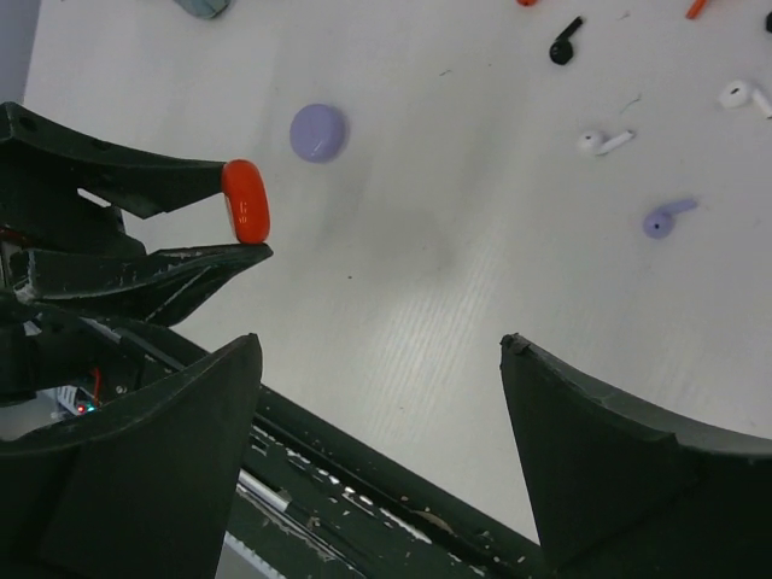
jaw tip to the black earbud located at (561, 51) distance: 27.7 cm
end effector lateral offset to the white earbud located at (594, 145): 14.1 cm to the right
the white earbud located at (594, 145) approach depth from the fingertips: 18.9 cm
